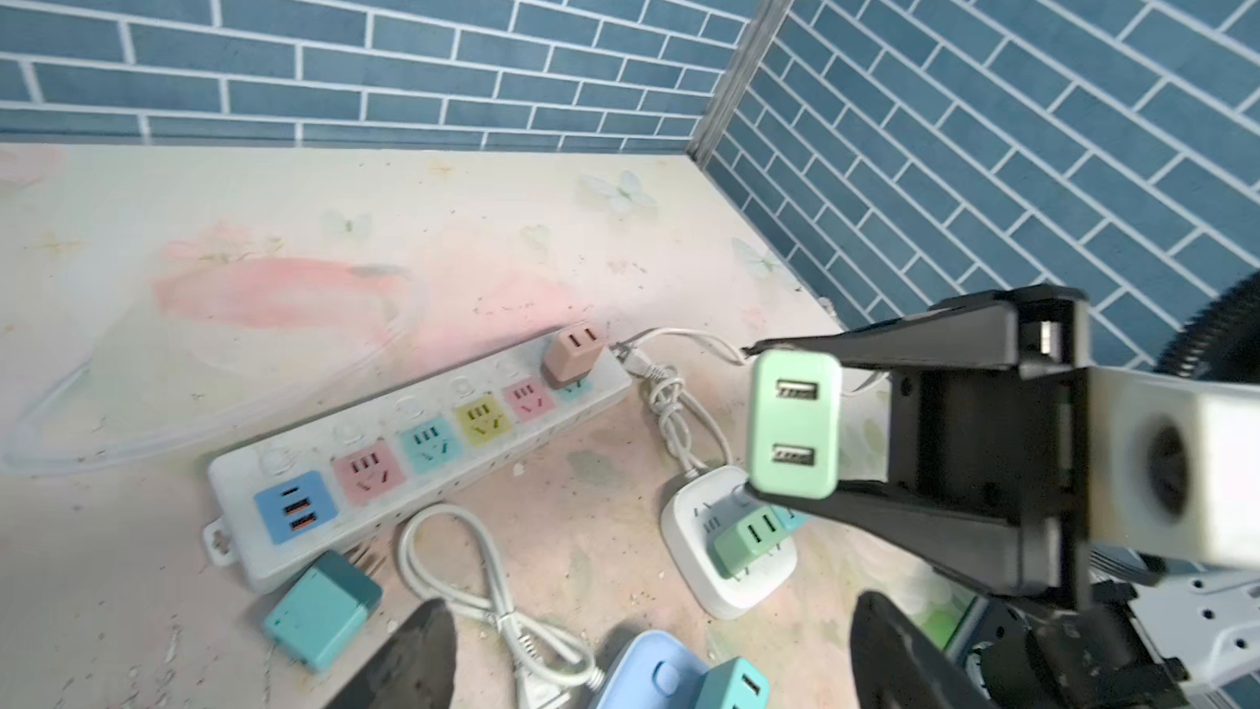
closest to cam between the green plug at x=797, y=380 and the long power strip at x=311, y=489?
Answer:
Should be the green plug.
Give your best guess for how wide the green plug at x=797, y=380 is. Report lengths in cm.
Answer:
That'd be about 2.6 centimeters.
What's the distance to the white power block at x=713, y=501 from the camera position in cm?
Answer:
Approximately 44.0 centimeters.
